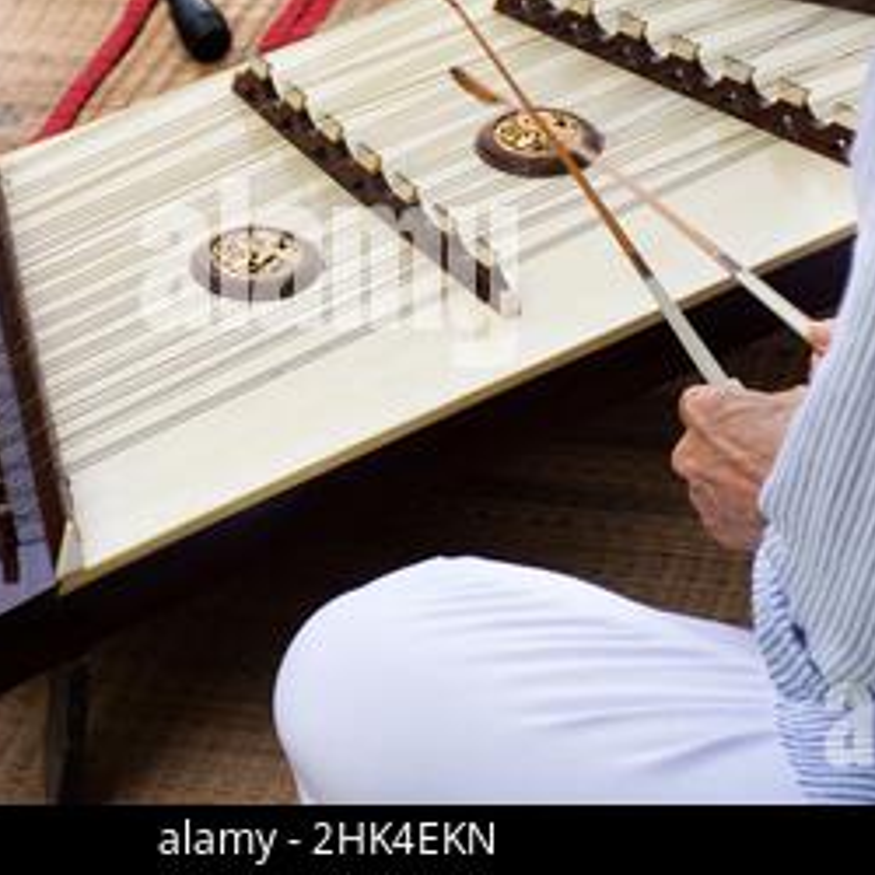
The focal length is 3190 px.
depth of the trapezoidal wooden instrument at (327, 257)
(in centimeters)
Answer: 198.8
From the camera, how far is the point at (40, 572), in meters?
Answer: 1.795
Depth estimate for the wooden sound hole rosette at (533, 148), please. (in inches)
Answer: 80.6
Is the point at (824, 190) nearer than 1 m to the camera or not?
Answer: No
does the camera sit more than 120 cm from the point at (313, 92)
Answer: Yes
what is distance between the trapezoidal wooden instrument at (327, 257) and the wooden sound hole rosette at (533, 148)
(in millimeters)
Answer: 162
